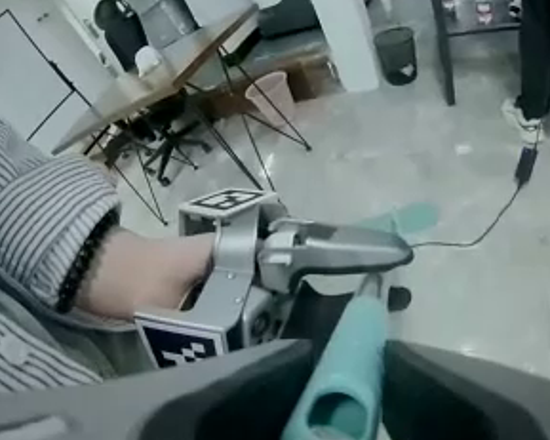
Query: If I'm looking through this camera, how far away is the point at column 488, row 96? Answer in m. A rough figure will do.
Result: 1.06
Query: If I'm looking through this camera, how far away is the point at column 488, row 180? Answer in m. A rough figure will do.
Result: 0.86
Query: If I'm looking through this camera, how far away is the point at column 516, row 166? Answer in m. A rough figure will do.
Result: 0.76
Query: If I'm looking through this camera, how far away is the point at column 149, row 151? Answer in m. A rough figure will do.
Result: 2.37
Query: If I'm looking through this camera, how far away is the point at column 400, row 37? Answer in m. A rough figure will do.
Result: 1.27
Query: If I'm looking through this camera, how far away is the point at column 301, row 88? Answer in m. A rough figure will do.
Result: 1.73
